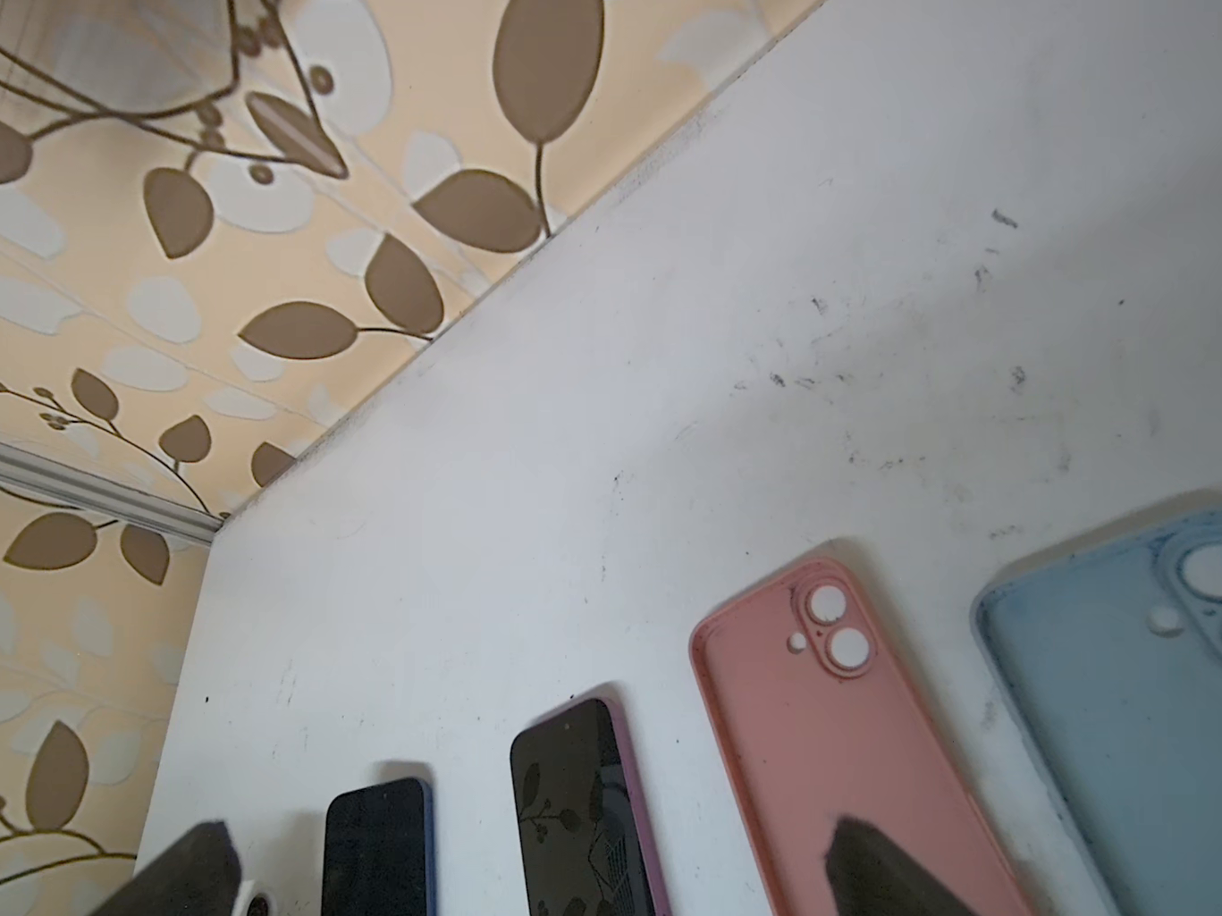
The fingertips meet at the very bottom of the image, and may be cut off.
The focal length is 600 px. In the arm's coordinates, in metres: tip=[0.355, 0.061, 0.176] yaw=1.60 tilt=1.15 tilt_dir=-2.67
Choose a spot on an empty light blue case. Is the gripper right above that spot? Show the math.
Empty light blue case: pixel (1212, 783)
Spot straight below the gripper: (872, 873)
Offset right in the picture ≈ 0.087 m
Offset up in the picture ≈ 0.019 m
Picture right, in the arm's axes = (cos(yaw), sin(yaw)) = (cos(1.60), sin(1.60)) = (-0.029, 1.000)
Picture up, in the arm's axes = (-sin(yaw), cos(yaw)) = (-1.000, -0.029)
Move = offset right · picture right + offset up · picture up = 0.087 · (-0.029, 1.000) + 0.019 · (-1.000, -0.029) = (-0.022, 0.086) m
Goal = tip + move = (0.355, 0.061) + (-0.022, 0.086) = (0.333, 0.147) m
Distance to move = √((-0.022)² + 0.086²) = 0.089 m
Lined up (within 0.02 m)? 0.089 ≥ 0.02, so no
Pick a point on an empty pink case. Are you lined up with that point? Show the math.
Empty pink case: pixel (850, 764)
Spot straight below the gripper: (872, 873)
Offset right in the picture ≈ 0.002 m
Offset up in the picture ≈ 0.032 m
Picture right, in the arm's axes = (cos(yaw), sin(yaw)) = (cos(1.60), sin(1.60)) = (-0.029, 1.000)
Picture up, in the arm's axes = (-sin(yaw), cos(yaw)) = (-1.000, -0.029)
Move = offset right · picture right + offset up · picture up = 0.002 · (-0.029, 1.000) + 0.032 · (-1.000, -0.029) = (-0.032, 0.001) m
Goal = tip + move = (0.355, 0.061) + (-0.032, 0.001) = (0.323, 0.062) m
Distance to move = √((-0.032)² + 0.001²) = 0.032 m
Lined up (within 0.02 m)? 0.032 ≥ 0.02, so no
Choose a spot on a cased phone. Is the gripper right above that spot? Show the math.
Cased phone: pixel (381, 886)
Spot straight below the gripper: (872, 873)
Offset right in the picture ≈ -0.277 m
Offset up in the picture ≈ -0.008 m
Picture right, in the arm's axes = (cos(yaw), sin(yaw)) = (cos(1.60), sin(1.60)) = (-0.029, 1.000)
Picture up, in the arm's axes = (-sin(yaw), cos(yaw)) = (-1.000, -0.029)
Move = offset right · picture right + offset up · picture up = -0.277 · (-0.029, 1.000) + (-0.008) · (-1.000, -0.029) = (0.016, -0.277) m
Goal = tip + move = (0.355, 0.061) + (0.016, -0.277) = (0.371, -0.216) m
Distance to move = √(0.016² + (-0.277)²) = 0.277 m
Lined up (within 0.02 m)? 0.277 ≥ 0.02, so no
